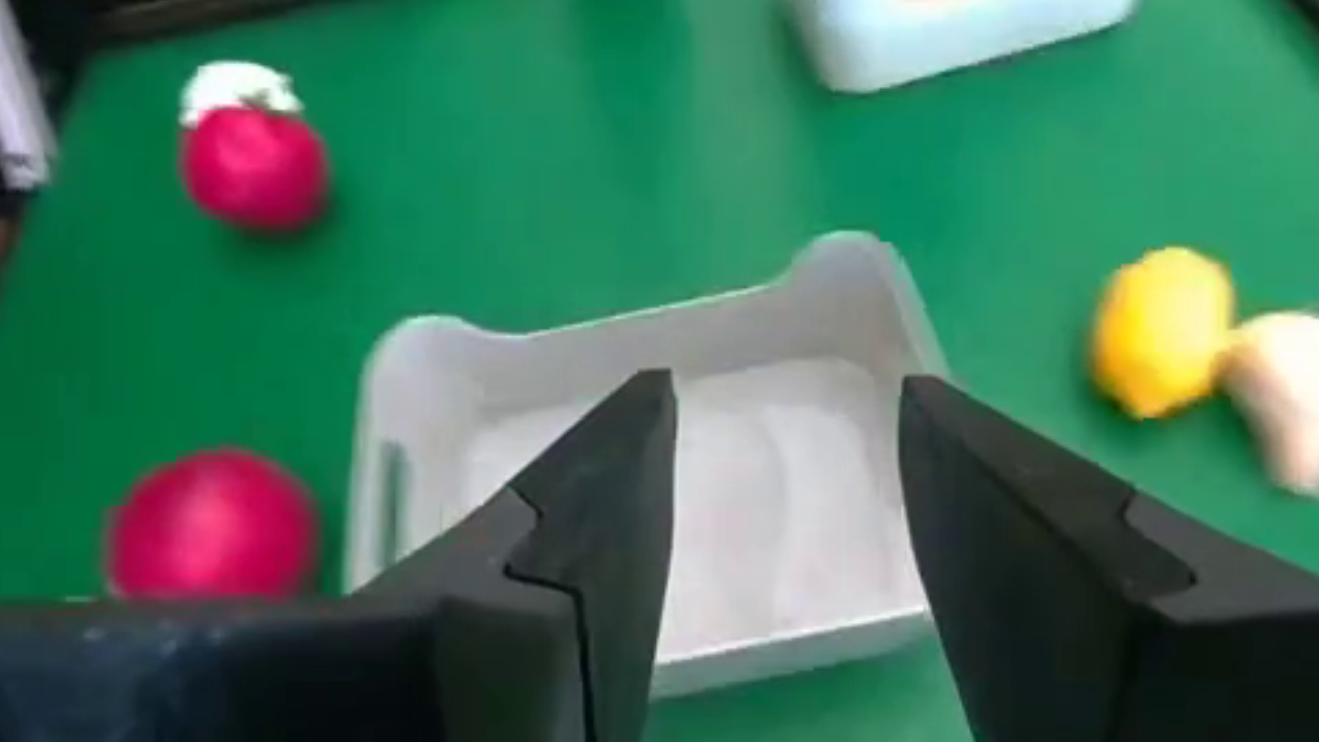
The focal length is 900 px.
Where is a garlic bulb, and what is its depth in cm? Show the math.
Position in the image: (1303, 358)
Edges: (1265, 463), (1318, 316)
Size in the image = √((1318 - 1265)² + (463 - 316)²) = 156 px
Real size ≈ 5.9 cm
Distance = focal length × real size / size in the image = 900 × 5.9 / 156 = 34.0 cm
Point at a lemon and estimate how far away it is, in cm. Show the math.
Position in the image: (1163, 320)
Edges: (1135, 417), (1186, 251)
Size in the image = √((1186 - 1135)² + (417 - 251)²) = 174 px
Real size ≈ 6.9 cm
Distance = focal length × real size / size in the image = 900 × 6.9 / 174 = 35.7 cm
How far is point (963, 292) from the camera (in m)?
0.405
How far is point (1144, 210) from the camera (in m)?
0.418
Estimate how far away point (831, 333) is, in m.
0.372
